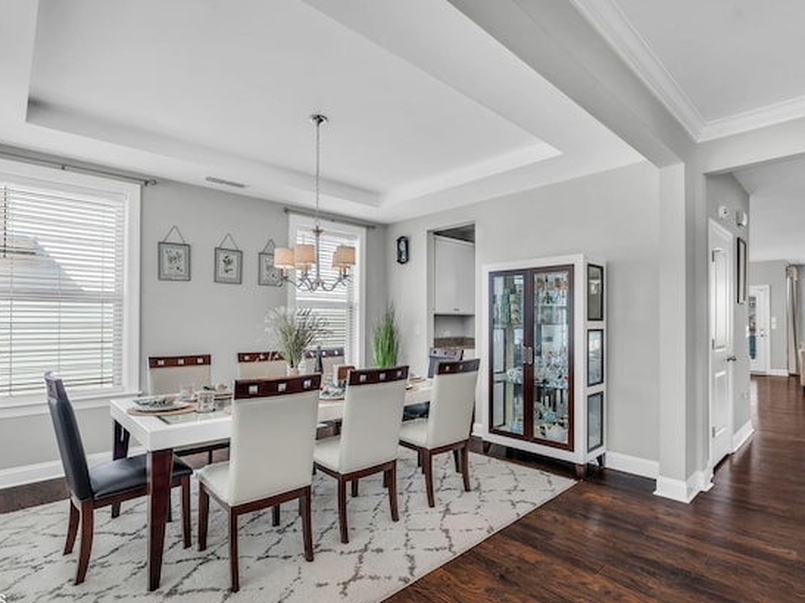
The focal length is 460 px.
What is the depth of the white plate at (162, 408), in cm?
262.5
